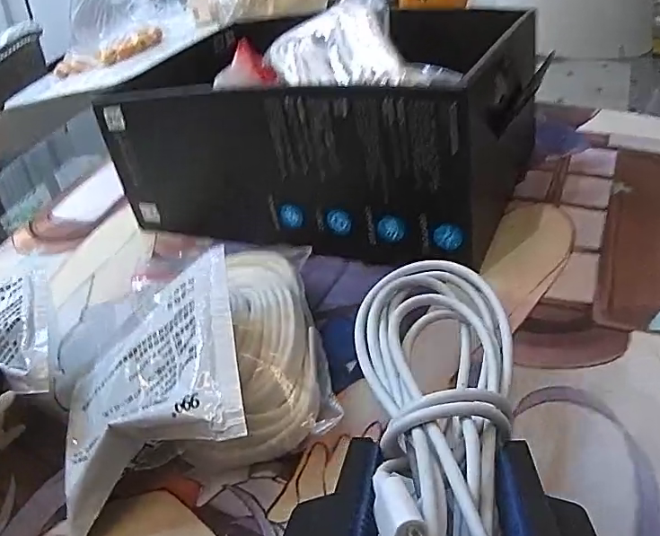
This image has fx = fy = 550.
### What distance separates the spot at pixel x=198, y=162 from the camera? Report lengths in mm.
225 millimeters

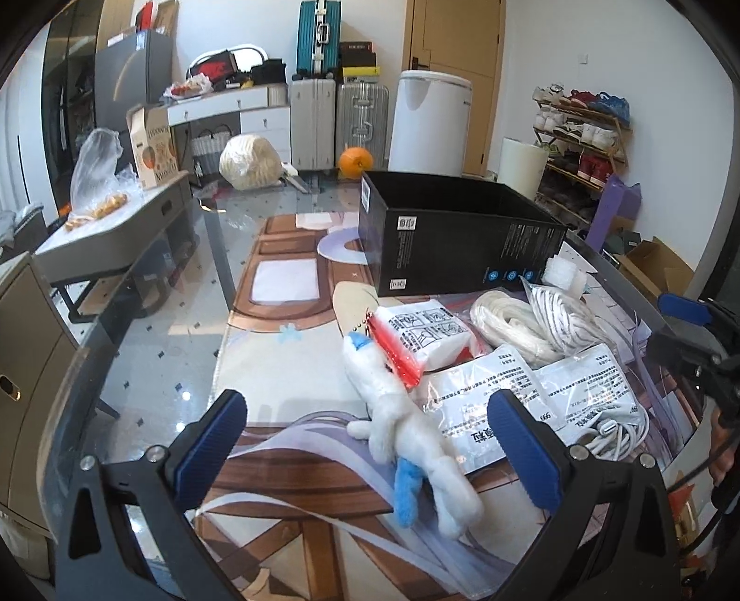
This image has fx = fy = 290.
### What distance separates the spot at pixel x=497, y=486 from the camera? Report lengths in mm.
115 millimeters

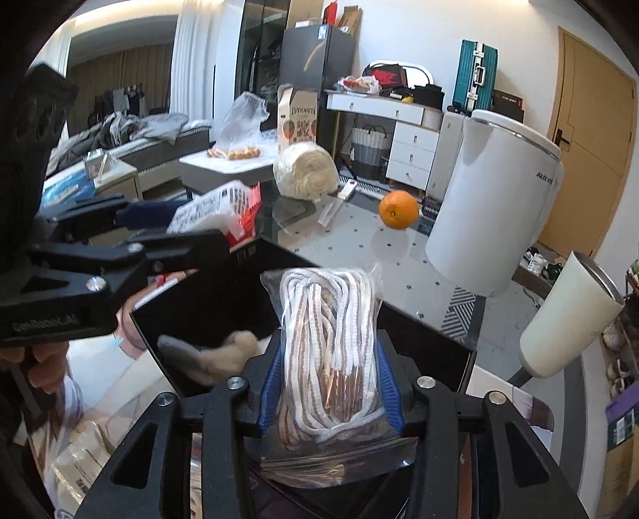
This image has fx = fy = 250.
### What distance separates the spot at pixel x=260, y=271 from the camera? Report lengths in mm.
195 millimeters

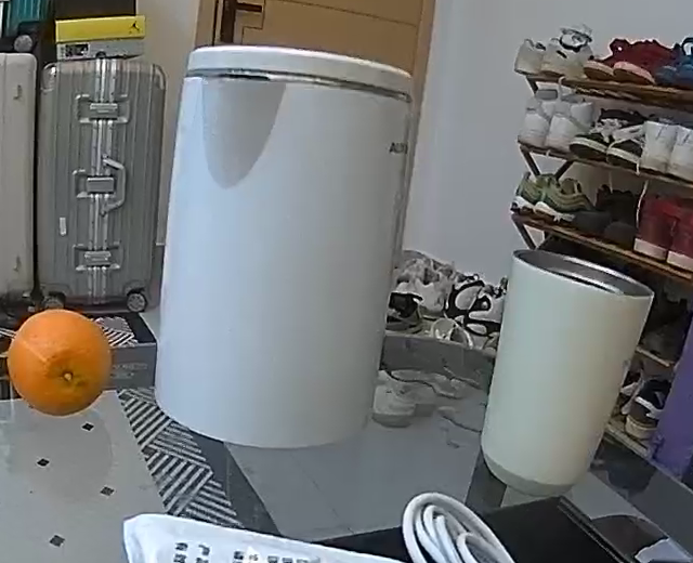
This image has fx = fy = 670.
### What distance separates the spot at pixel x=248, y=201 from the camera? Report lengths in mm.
349 millimeters

